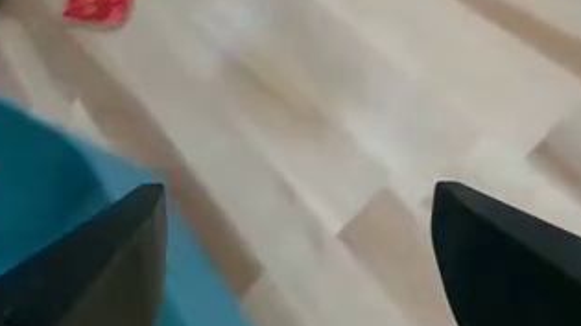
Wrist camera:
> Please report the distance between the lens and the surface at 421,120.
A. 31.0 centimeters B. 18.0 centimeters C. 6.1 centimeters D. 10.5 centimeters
A.
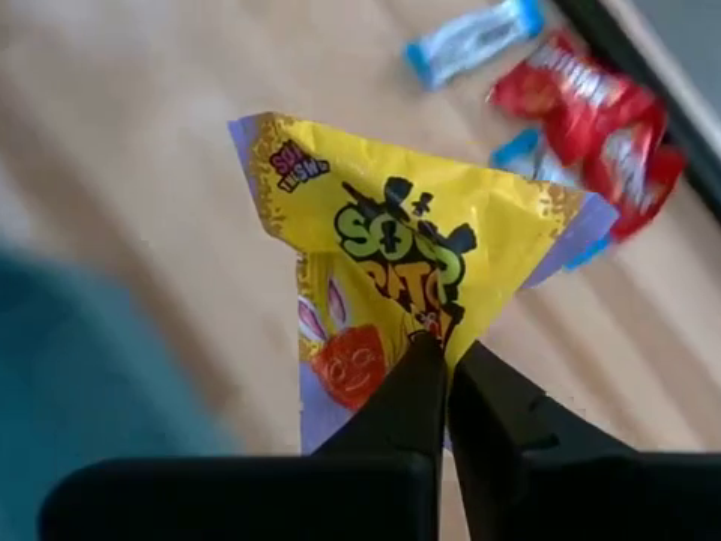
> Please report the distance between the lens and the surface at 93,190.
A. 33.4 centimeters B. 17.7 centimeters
A.
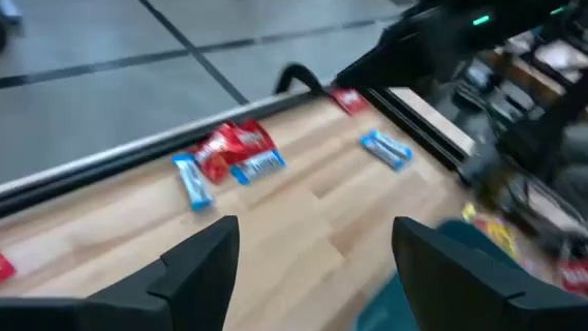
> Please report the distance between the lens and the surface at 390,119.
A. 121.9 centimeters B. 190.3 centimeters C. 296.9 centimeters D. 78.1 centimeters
D.
